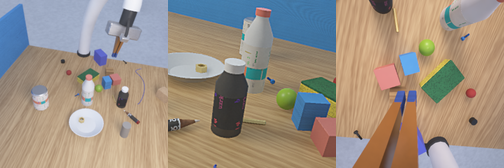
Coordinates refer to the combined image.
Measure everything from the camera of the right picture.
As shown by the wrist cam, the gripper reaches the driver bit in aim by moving up.
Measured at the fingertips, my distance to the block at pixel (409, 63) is 13 cm.
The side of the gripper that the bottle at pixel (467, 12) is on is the right.
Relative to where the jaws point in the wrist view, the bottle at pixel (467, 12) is 10 cm up.
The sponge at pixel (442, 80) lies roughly 19 cm from the fingertips.
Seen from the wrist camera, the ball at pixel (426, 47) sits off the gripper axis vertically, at 3 cm up.
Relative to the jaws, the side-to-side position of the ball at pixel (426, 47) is 3 cm right.
